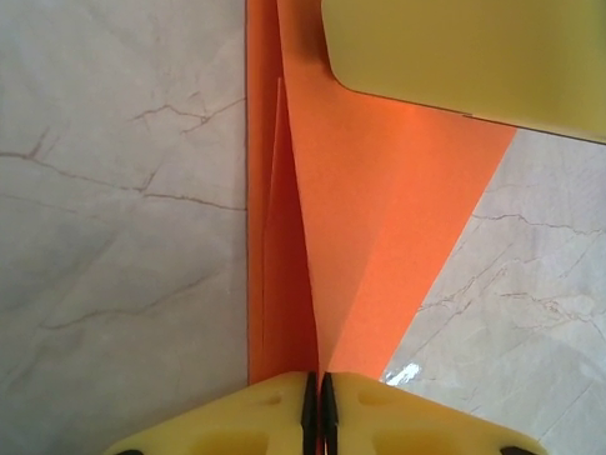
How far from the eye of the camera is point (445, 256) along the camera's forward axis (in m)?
0.12

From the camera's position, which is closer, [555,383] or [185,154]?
[185,154]

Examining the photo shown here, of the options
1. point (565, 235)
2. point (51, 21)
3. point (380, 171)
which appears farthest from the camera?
point (565, 235)

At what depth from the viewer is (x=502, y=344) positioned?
151 millimetres

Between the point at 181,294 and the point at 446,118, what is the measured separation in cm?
7.1

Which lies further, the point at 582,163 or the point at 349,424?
the point at 582,163

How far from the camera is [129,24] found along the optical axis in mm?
64

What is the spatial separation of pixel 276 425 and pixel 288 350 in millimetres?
22

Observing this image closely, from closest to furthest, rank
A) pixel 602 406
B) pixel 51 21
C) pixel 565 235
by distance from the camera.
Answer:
1. pixel 51 21
2. pixel 565 235
3. pixel 602 406

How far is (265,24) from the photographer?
7.7 centimetres

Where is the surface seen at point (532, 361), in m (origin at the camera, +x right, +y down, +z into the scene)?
(0.080, 0.046, 0.168)

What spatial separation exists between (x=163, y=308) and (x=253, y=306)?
0.053ft

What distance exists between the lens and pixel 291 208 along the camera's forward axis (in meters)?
0.09

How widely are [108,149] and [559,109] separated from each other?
0.179 feet

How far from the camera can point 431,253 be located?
118mm

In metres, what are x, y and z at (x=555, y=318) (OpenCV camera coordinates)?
(0.091, 0.033, 0.175)

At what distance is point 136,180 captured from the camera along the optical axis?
69 millimetres

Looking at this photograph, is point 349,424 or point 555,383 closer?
point 349,424

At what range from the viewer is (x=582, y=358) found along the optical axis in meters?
0.20

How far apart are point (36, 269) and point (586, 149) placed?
17.7cm

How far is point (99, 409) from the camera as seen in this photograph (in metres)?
0.07

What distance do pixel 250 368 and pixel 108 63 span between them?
5.4cm

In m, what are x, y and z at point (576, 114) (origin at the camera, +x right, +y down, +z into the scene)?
(0.027, -0.011, 0.047)
